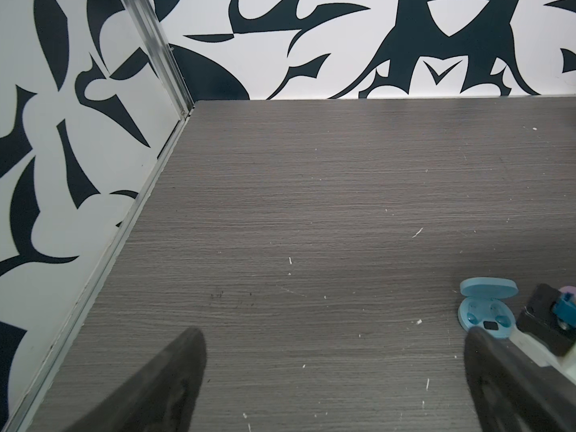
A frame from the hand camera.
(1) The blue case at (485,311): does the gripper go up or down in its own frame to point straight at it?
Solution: For pointing at the blue case at (485,311), the required vertical shift in the end effector's frame is down.
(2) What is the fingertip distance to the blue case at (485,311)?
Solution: The distance separating the blue case at (485,311) from the fingertips is 28.3 cm.
